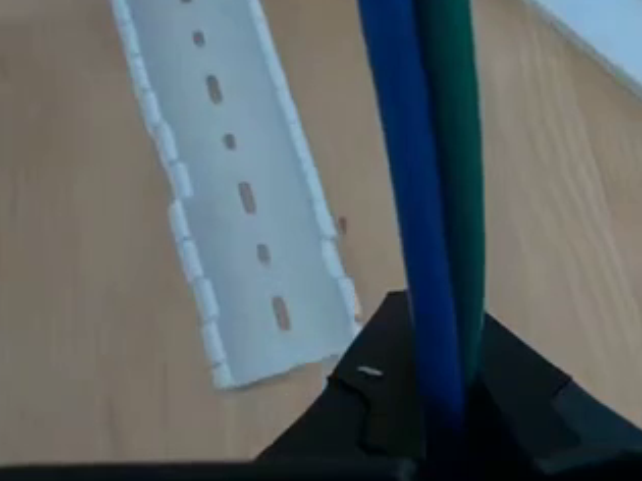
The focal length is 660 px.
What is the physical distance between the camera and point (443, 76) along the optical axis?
0.063 metres

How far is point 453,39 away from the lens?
62 millimetres

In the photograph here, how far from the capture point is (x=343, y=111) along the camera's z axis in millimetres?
286

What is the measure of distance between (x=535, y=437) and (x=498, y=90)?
25.1 cm

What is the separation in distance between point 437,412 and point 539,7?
0.275 meters

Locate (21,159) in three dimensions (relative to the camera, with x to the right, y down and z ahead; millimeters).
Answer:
(-123, -34, 279)

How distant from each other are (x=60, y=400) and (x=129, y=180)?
0.294 feet

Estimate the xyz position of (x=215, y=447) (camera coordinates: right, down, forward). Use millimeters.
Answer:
(-39, 77, 252)

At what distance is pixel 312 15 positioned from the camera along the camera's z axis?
0.297m

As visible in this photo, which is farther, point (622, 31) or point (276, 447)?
point (622, 31)

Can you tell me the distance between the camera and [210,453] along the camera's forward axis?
0.826 feet

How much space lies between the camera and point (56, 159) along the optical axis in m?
0.279

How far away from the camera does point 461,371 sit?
7.5 cm

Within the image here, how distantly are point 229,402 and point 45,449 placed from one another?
0.068 m

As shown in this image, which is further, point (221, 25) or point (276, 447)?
point (221, 25)

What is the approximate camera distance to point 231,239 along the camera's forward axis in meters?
0.271

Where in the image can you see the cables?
(426, 107)

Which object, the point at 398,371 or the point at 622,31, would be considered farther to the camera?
the point at 622,31
